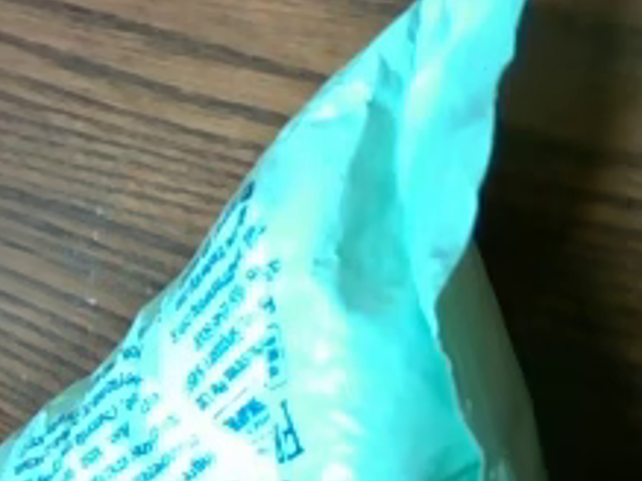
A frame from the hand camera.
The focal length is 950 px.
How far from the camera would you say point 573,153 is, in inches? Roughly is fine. 3 in
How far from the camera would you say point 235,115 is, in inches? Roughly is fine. 4 in
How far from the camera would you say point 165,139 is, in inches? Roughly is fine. 5 in
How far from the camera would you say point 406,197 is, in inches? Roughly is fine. 3 in
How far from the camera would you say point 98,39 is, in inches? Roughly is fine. 5 in
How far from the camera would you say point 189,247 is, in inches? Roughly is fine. 5 in
